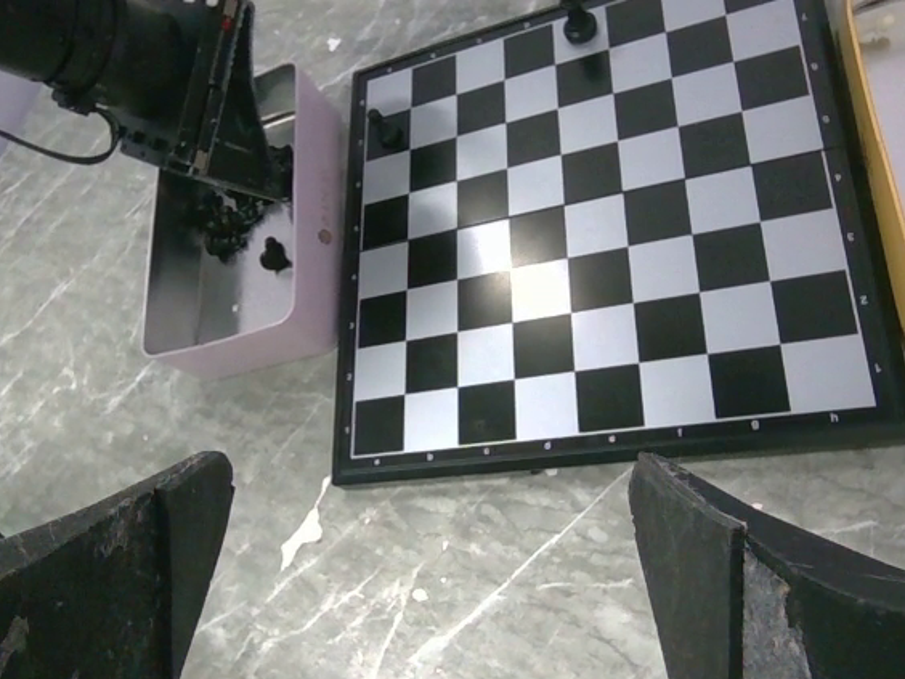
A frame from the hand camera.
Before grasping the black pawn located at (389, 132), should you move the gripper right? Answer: no
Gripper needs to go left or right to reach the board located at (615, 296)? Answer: right
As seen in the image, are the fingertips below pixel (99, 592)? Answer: no
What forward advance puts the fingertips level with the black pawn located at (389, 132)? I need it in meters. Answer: 0.320 meters
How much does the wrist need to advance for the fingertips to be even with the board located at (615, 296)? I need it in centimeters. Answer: 17.8 centimeters
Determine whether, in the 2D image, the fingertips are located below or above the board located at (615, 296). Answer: below
